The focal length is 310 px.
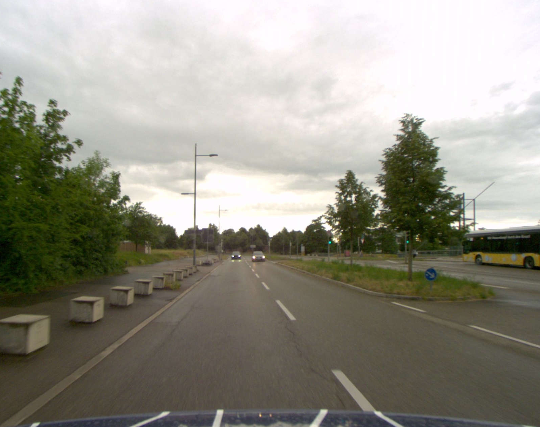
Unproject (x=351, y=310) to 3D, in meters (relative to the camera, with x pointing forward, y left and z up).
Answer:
(8.90, -2.22, -2.79)

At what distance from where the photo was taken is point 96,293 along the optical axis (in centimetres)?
1018

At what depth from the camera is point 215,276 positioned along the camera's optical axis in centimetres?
2021

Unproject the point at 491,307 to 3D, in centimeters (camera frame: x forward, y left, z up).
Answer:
(1003, -644, -286)

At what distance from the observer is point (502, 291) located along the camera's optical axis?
14064 mm

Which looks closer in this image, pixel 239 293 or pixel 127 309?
pixel 127 309

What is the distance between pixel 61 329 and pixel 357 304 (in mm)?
8271

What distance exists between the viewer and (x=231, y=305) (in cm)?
950

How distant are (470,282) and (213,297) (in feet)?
33.7

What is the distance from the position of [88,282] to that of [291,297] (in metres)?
9.30

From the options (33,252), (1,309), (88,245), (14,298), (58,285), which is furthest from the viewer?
(88,245)

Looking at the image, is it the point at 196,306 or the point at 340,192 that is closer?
the point at 196,306

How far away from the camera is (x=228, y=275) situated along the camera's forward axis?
21310 millimetres

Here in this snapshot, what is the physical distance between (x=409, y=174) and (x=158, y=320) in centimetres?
1181

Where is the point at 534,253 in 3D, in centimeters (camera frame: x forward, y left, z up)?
(2664, -1953, -334)

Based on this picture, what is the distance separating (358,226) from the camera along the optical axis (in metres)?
20.3

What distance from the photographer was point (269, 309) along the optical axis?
353 inches

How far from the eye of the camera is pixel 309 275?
20236 millimetres

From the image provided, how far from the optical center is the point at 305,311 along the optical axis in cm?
858

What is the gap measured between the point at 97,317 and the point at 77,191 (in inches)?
309

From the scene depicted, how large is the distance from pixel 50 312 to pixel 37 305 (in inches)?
43.1

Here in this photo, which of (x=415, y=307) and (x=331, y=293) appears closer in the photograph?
(x=415, y=307)

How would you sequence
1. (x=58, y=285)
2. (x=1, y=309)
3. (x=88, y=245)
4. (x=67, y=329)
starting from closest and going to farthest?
1. (x=67, y=329)
2. (x=1, y=309)
3. (x=58, y=285)
4. (x=88, y=245)
